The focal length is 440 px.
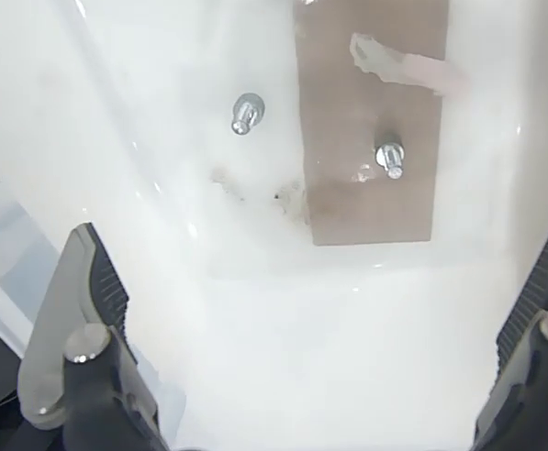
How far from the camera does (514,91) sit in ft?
0.57

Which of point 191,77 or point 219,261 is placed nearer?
point 191,77

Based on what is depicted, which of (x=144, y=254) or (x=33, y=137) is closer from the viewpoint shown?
(x=33, y=137)

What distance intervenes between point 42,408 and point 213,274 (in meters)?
0.17

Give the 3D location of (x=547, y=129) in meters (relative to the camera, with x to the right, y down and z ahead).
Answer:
(0.116, -0.040, 0.174)

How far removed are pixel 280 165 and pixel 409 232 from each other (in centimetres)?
7.7

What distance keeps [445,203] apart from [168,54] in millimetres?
146

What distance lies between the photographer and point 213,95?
0.19m

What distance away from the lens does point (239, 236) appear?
0.783ft

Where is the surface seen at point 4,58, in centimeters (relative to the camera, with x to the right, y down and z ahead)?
(-8.9, -5.6, 14.5)

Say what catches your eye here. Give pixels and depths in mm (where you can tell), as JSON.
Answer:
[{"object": "brown strip", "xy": [369, 9], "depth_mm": 160}, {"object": "small pale scrap", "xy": [410, 69], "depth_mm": 173}, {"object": "clear plastic tray", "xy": [11, 38]}]

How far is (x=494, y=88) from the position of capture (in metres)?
0.17

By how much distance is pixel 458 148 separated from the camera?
19.3cm

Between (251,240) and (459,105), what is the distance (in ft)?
0.41

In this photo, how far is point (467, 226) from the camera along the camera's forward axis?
0.22m

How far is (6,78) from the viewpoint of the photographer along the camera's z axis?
14.6 centimetres

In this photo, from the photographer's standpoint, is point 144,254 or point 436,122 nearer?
point 436,122

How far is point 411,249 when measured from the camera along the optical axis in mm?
234
